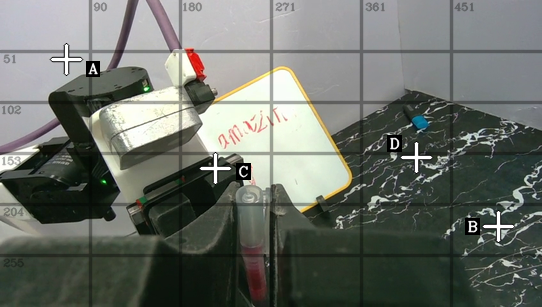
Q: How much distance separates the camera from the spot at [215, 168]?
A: 17.9 cm
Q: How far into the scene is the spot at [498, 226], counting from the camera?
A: 41.7 cm
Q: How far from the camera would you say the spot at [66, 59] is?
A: 49.5 cm
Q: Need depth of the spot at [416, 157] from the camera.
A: 58.3 cm
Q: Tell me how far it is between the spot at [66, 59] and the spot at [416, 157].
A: 70.5 cm
